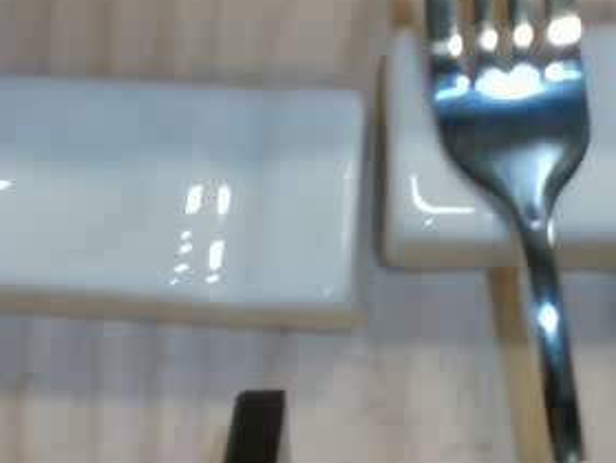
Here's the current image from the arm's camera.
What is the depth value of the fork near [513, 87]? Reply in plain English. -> 23.1 centimeters.
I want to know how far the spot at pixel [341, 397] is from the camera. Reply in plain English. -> The depth is 25.2 centimeters.
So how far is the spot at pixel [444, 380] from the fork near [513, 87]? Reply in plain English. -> 5.7 centimeters
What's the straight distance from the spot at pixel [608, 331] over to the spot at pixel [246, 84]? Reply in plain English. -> Approximately 8.5 centimeters.
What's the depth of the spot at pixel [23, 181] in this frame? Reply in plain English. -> Its depth is about 24.5 centimeters.
